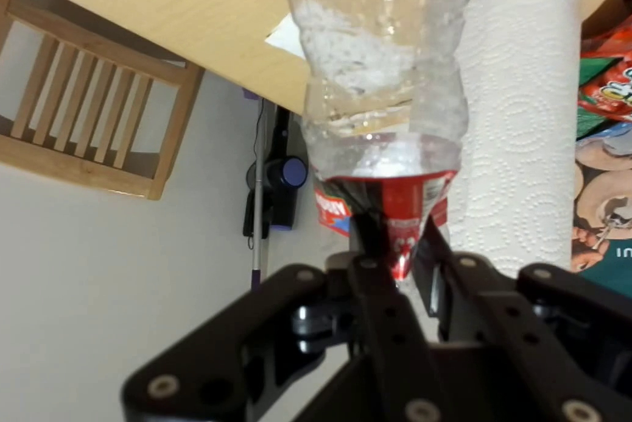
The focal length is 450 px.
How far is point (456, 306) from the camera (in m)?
0.13
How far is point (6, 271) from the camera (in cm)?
100.8
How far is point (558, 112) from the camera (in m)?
0.32
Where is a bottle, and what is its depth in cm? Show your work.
Location: (383, 125)
Endpoints: (302, 131), (465, 131)
Apparent size = 465 − 302 = 163 px
True size ≈ 5.7 cm
Distance = focal length × true size ÷ apparent size = 450 × 5.7 ÷ 163 = 15.7 cm
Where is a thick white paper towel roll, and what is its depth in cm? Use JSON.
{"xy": [511, 197], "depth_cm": 30.5}
